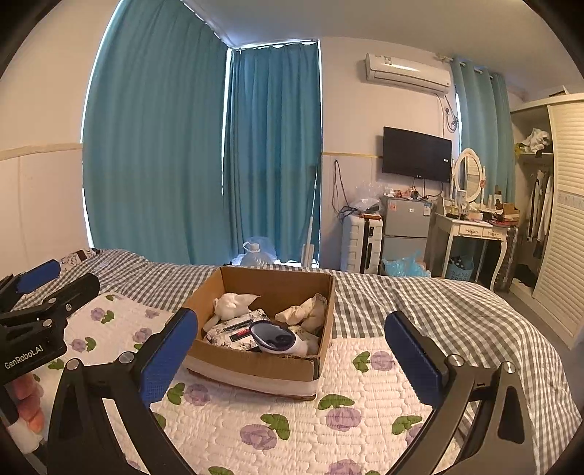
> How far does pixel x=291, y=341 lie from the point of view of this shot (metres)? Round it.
Roughly 0.22 metres from the viewpoint.
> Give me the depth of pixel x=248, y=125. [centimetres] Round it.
Estimated at 201 centimetres.
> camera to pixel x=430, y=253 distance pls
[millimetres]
About 1856 millimetres.
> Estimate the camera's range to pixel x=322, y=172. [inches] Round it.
Depth: 79 inches.
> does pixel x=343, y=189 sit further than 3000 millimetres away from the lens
no
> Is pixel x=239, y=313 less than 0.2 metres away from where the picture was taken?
no
